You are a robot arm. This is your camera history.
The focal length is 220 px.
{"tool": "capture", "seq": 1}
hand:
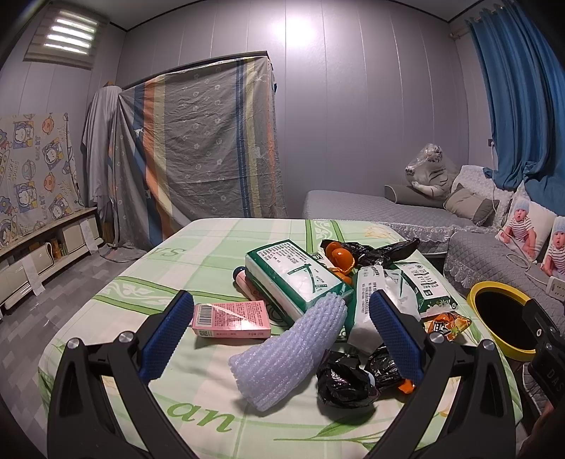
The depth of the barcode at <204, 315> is 25.6 cm.
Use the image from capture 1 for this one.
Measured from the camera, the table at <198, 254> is 49.7 cm away.
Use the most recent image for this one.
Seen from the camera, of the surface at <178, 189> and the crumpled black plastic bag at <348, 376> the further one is the surface at <178, 189>.
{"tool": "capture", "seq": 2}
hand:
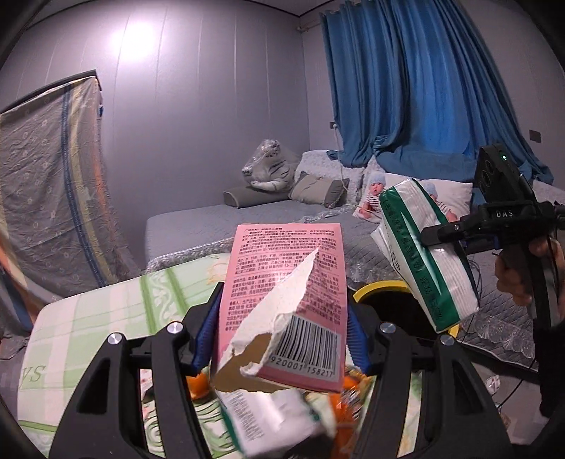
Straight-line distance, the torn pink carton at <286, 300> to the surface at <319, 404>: 24.5 cm.
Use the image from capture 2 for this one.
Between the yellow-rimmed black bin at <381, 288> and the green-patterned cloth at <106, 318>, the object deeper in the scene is the yellow-rimmed black bin.
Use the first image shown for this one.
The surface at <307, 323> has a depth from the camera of 22.0 cm.
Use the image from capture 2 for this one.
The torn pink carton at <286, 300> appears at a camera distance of 7.7 cm.
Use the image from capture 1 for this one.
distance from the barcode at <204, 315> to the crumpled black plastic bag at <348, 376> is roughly 19.1 cm
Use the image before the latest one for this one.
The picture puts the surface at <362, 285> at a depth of 29.4 cm.
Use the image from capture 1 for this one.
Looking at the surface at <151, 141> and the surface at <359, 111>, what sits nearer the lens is the surface at <151, 141>.
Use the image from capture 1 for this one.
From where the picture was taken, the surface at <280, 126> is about 192.4 cm away.
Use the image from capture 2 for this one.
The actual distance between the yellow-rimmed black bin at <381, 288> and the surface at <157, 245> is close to 113.1 cm.
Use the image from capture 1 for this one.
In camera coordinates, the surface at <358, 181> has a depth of 203.4 cm.
